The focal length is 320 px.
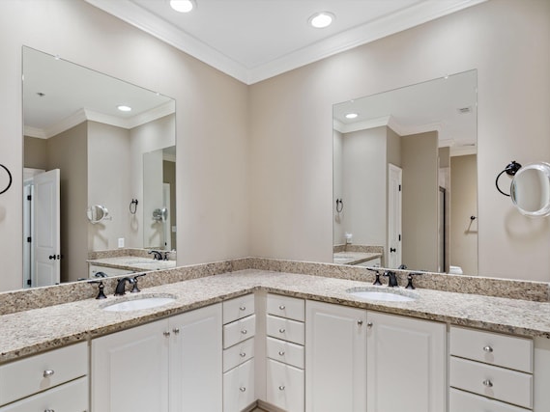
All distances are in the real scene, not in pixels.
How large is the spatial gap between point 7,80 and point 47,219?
2.41 ft

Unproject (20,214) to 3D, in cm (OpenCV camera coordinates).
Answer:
(-131, 4, 160)

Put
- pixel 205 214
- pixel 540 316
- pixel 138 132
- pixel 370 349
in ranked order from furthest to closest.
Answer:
1. pixel 205 214
2. pixel 138 132
3. pixel 370 349
4. pixel 540 316

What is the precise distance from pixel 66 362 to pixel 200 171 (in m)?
1.65

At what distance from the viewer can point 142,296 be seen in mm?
1984

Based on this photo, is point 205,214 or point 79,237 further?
point 205,214

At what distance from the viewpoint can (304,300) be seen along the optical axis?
208cm

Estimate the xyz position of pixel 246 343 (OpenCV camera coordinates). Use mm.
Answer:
(-202, 950, 2199)

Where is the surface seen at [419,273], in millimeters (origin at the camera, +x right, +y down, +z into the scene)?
(962, 453, 2190)

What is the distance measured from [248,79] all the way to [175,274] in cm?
195

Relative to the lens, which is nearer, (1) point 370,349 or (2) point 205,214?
(1) point 370,349

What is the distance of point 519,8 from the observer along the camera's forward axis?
6.27 ft

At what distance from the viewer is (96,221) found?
1965 mm

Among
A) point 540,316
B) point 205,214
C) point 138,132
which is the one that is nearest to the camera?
point 540,316

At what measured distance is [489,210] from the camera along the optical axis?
2.00 meters

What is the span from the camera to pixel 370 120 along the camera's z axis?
2460 mm

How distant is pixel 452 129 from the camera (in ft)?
7.01

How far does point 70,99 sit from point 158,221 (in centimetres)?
95

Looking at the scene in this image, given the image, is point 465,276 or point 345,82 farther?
point 345,82

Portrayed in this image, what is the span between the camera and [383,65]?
2.38 meters

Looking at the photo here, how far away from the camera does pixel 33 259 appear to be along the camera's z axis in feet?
5.38

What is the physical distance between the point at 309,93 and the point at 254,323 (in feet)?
6.24

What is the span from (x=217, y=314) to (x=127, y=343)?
0.59 meters
